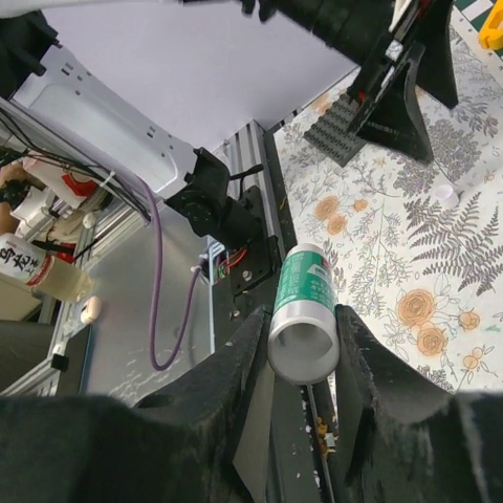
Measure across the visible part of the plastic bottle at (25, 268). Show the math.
Physical span ≈ 6.7 cm
Edges: (20, 280), (36, 248)
Apparent span = √((36 − 20)² + (280 − 248)²) = 36 px
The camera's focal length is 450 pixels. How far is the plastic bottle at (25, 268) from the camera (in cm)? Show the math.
Distance = focal length × physical span ÷ apparent span = 450 × 6.7 ÷ 36 = 83.8 cm
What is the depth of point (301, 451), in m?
0.442
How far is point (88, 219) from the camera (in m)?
1.136
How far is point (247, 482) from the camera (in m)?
0.062
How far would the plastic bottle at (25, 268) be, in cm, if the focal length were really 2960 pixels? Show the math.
Distance = focal length × physical span ÷ apparent span = 2960 × 6.7 ÷ 36 = 550.9 cm
